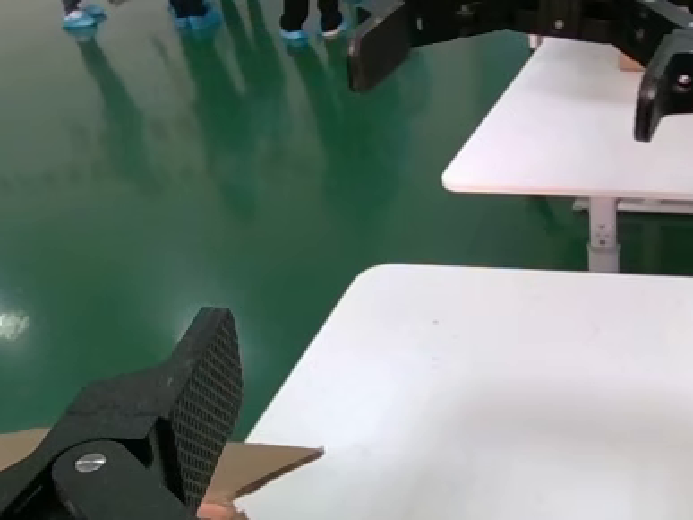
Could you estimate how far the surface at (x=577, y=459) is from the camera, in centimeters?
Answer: 78.1 centimeters
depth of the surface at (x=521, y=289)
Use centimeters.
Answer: 104.8 centimeters
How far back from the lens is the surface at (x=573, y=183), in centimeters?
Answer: 128.3 centimeters
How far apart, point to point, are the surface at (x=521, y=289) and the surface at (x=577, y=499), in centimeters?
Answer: 36.7 centimeters
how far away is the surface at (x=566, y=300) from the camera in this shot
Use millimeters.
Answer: 1009 millimeters
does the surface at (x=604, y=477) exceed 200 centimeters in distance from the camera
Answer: nope
